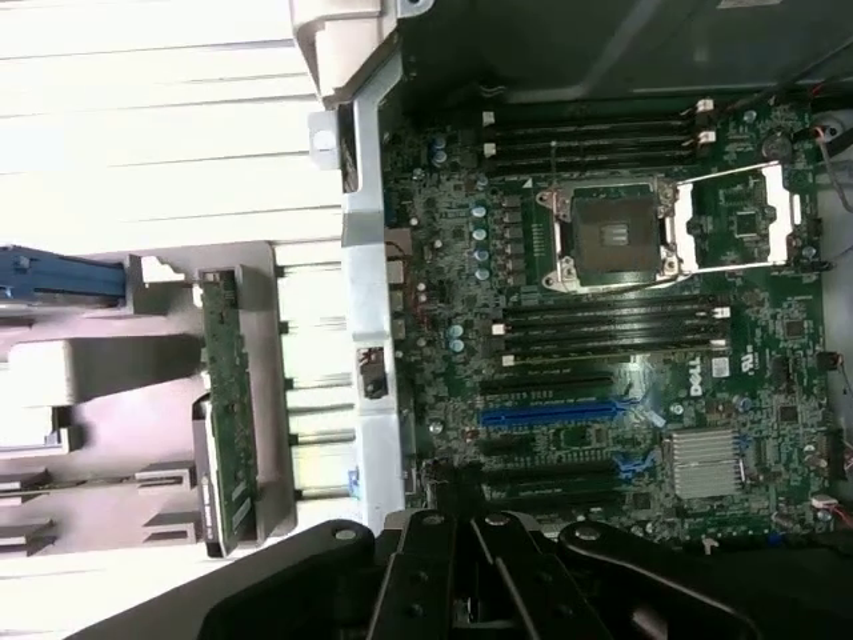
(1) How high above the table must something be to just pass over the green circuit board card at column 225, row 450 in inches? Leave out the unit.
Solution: 3.1
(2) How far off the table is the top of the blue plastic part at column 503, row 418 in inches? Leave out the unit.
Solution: 1.0
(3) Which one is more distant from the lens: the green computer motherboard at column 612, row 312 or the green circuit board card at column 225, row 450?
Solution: green computer motherboard
